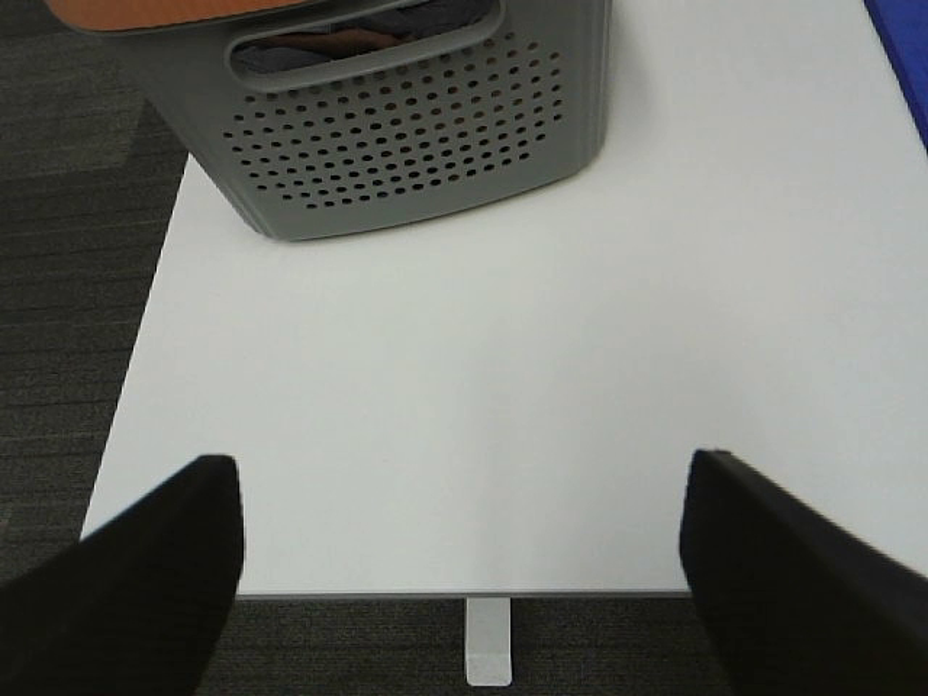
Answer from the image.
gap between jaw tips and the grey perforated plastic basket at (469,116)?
10.8 in

